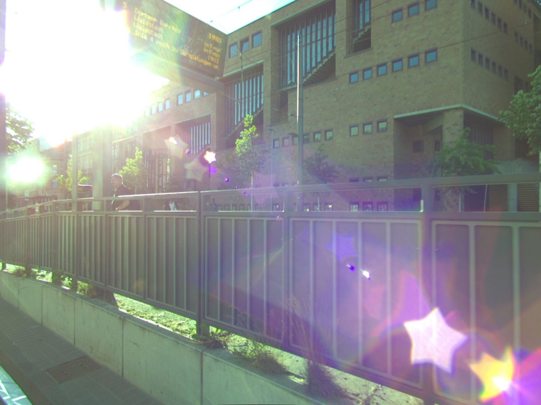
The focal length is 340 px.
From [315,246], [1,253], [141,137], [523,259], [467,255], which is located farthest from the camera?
[141,137]

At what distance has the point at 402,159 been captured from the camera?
91.4 feet

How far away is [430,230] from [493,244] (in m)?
3.20

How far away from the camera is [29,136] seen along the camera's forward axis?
33.6ft

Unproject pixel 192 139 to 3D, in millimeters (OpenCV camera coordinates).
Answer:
(-10432, -8171, 44777)

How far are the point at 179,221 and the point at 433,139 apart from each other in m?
21.4

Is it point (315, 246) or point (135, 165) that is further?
point (135, 165)

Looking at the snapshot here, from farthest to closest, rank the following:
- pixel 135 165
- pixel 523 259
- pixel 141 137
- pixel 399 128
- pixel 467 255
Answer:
pixel 141 137, pixel 399 128, pixel 135 165, pixel 467 255, pixel 523 259

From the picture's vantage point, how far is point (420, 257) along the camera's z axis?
9.67 meters

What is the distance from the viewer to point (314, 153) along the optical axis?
1218 inches

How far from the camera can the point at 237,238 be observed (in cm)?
1576

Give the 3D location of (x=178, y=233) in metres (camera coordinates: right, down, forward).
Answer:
(-5.19, 1.69, 18.71)

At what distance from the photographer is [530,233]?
37.3 feet

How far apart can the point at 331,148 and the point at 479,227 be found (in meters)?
18.5

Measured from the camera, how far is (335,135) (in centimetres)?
2962

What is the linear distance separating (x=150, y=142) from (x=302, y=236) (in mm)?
43969

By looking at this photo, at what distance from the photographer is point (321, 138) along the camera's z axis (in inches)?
1200

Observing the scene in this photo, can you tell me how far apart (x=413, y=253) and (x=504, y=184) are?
24.1 metres

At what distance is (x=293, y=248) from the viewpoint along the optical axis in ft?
39.5

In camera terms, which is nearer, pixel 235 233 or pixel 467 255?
pixel 467 255

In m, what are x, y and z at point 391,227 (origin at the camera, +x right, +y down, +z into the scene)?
(4.98, 1.00, 14.18)

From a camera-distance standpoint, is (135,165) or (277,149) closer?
(135,165)

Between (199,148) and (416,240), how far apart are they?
131 feet
